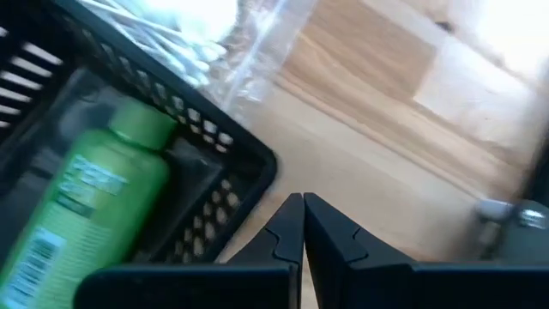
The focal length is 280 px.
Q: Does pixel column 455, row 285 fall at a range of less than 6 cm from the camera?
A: yes
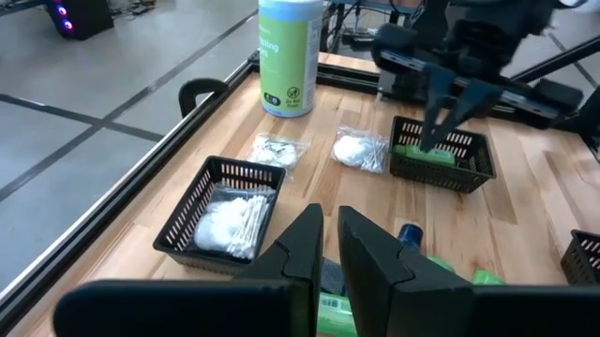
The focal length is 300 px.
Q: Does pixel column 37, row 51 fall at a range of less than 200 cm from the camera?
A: no
